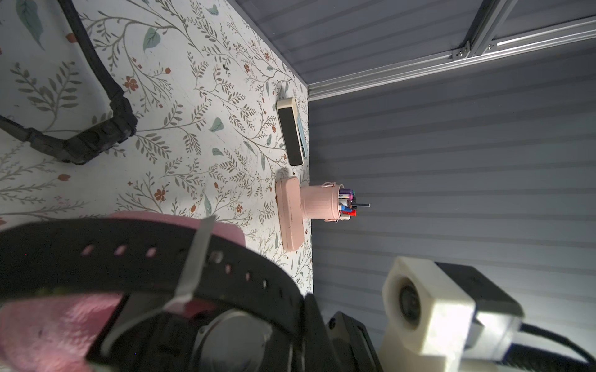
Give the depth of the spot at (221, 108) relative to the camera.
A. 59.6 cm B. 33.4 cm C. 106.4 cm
B.
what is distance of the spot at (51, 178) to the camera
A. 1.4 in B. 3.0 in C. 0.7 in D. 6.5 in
D.
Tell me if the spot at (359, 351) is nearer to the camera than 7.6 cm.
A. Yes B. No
B.
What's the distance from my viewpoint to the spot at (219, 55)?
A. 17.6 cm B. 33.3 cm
B.
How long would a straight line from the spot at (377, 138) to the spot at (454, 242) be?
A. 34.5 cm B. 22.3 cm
A.
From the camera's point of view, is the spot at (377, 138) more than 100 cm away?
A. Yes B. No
B.
